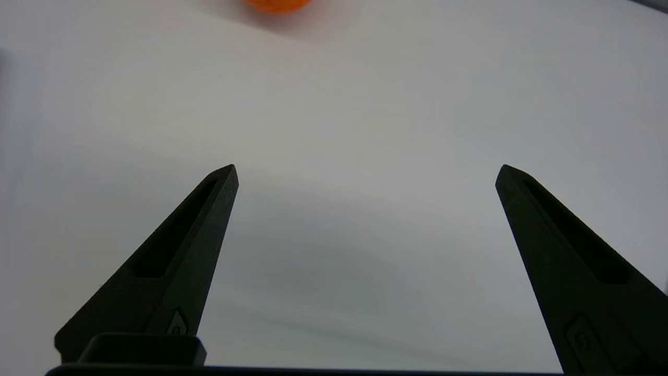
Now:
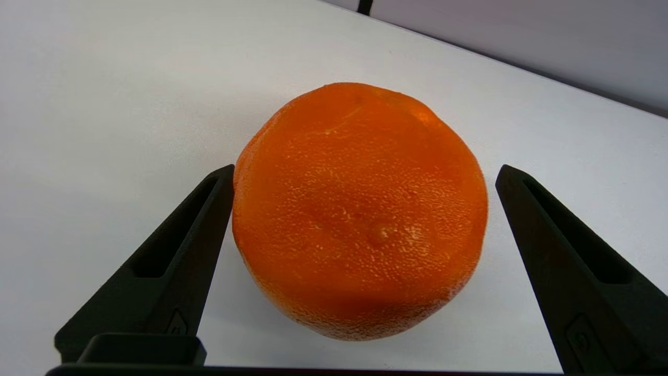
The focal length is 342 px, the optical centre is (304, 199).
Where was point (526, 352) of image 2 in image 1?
[367, 135]
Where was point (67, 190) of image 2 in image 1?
[50, 18]
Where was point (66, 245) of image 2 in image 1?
[51, 48]
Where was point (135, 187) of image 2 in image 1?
[95, 19]
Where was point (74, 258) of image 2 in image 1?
[57, 56]
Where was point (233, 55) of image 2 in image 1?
out of view
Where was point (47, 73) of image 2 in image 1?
out of view
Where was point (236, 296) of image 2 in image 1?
[160, 85]
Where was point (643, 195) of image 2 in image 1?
[446, 41]
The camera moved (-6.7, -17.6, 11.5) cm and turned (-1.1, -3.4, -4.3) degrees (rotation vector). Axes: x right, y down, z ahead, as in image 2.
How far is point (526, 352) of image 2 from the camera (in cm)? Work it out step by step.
In image 1: (367, 135)
Lens distortion: too large to triangulate
Depth ≈ 22.7 cm
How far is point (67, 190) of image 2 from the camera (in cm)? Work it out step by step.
In image 1: (50, 18)
Lens distortion: too large to triangulate
Depth ≈ 17.3 cm
